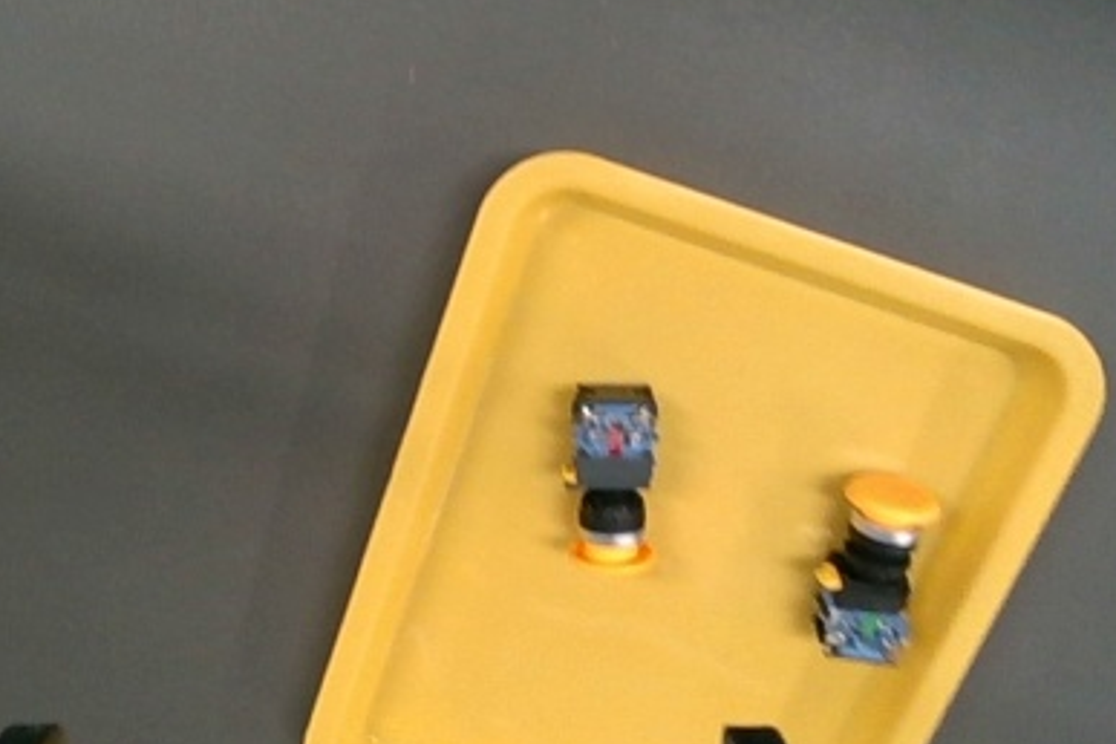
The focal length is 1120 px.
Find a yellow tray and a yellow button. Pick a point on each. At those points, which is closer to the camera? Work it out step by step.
Yellow tray: at (526, 707), depth ~ 54.8 cm
Yellow button: at (883, 497), depth ~ 47.1 cm
Depths: 47.1 < 54.8
Answer: yellow button
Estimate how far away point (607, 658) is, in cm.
53.6
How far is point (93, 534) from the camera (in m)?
0.548
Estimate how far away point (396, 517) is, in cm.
50.0
